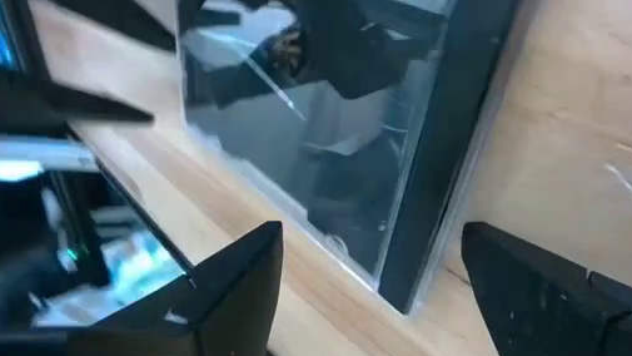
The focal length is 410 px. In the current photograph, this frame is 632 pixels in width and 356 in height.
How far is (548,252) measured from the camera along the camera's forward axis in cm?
8.4

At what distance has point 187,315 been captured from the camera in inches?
2.45

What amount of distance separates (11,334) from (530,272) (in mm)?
81

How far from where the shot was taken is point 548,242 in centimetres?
9.3

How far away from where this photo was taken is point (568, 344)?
6.9cm

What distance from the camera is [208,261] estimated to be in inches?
3.27

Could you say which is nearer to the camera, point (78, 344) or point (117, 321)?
point (78, 344)

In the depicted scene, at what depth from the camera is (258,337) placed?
0.087 metres

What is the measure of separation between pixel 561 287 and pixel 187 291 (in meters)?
0.065

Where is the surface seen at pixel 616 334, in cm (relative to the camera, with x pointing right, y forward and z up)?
(4.5, 5.8, -2.3)

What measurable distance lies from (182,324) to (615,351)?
0.211 ft

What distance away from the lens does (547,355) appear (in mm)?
75

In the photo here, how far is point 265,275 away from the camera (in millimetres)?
89

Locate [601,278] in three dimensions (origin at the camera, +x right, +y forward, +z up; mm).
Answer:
(53, 72, -19)

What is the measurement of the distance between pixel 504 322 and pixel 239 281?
62 millimetres

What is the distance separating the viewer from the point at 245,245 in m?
0.091

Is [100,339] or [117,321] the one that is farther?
[117,321]

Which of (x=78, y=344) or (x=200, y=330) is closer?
(x=78, y=344)

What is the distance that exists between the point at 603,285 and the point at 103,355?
7.6 cm

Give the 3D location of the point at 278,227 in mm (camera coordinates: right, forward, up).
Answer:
(-9, 104, -12)
